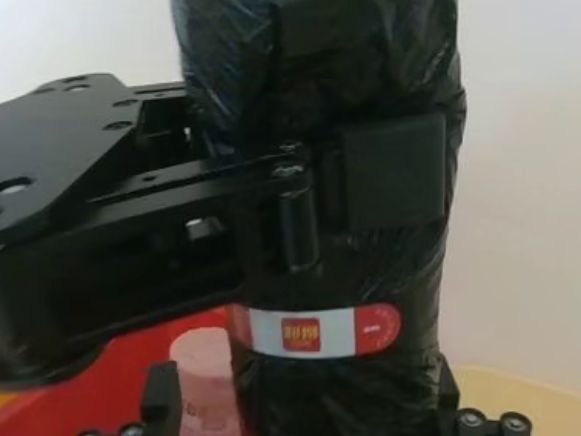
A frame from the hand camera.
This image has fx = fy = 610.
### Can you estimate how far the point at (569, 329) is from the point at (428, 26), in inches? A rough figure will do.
14 in.

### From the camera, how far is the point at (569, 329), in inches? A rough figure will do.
16 in.

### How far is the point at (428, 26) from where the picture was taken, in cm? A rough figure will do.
10 cm.

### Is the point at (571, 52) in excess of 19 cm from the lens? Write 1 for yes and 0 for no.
1

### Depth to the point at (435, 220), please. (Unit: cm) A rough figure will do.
11 cm.

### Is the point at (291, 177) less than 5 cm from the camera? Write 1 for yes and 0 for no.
0

